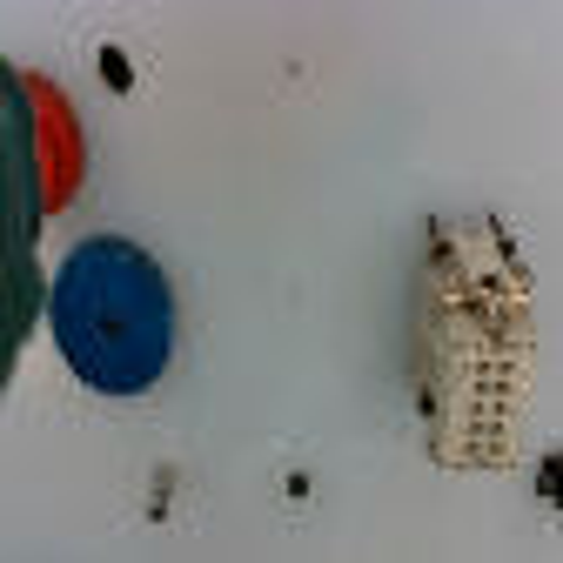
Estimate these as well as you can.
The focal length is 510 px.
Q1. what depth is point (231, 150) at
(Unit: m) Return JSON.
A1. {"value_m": 0.238}

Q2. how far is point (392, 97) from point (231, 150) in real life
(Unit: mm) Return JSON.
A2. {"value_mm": 80}

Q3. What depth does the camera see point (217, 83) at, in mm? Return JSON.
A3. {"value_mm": 230}

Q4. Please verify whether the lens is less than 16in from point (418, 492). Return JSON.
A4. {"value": true}

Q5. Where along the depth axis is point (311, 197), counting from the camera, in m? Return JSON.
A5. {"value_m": 0.243}

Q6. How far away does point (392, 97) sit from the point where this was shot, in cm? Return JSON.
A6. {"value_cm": 22.6}

